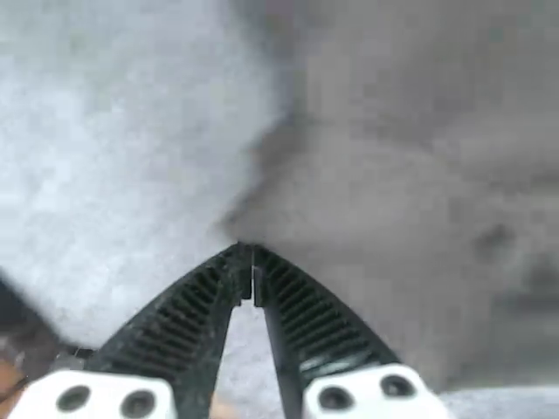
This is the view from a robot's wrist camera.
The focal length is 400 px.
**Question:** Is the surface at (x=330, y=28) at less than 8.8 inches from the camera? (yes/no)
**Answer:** Yes

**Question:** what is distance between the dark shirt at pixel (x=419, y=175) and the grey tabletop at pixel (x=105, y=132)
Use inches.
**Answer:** 3.6 inches

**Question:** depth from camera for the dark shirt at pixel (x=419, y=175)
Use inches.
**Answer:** 4.5 inches

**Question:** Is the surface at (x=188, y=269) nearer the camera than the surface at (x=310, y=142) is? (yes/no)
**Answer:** No

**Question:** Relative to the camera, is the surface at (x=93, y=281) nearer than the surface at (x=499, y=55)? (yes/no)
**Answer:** No

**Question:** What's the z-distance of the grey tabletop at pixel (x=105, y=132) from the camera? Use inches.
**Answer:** 4.5 inches

